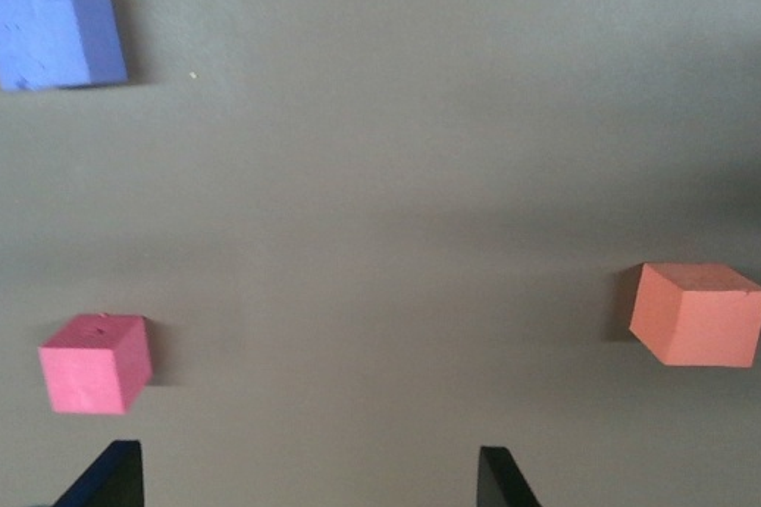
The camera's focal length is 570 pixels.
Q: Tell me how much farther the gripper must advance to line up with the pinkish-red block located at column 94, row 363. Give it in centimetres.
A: 27.2cm
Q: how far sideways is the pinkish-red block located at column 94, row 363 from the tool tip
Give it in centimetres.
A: 18.6cm to the left
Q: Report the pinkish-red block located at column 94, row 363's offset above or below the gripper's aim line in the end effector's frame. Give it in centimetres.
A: 4.1cm down
